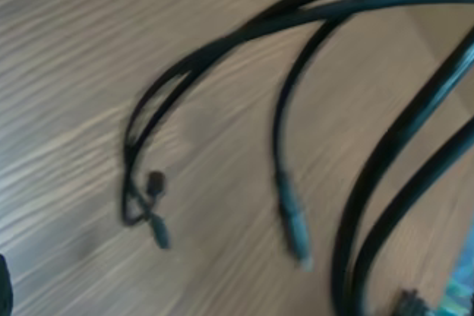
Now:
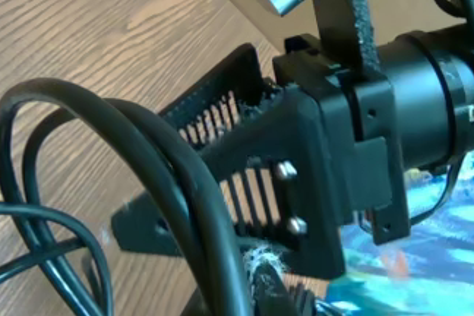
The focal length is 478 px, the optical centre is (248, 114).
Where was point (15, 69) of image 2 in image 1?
[206, 18]
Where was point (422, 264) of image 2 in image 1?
out of view
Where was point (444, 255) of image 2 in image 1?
out of view
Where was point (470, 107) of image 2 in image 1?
out of view
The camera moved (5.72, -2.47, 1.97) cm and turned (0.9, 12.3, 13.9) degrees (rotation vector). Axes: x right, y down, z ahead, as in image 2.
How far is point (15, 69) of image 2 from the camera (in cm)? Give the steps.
In image 1: (206, 18)
Lens distortion: small
Without the rotation = (206, 18) rotated by (-0.9, -12.3, -13.9) degrees = (78, 48)
Parallax in x = 78 - 15 = 63 px
Pixels from centre = 78 - 248 = -170 px
Depth = (focal length × move right - pixels from centre × move ahead) / parallax = (478 × 5.72 - (-170) × 1.97) / 63 = (2734.16 - (-334.9)) / 63 = 3069.06 / 63 = 48.7 cm
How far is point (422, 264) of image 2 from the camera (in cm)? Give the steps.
In image 1: out of view, so can't triangulate
Depth ≈ 107.8 cm
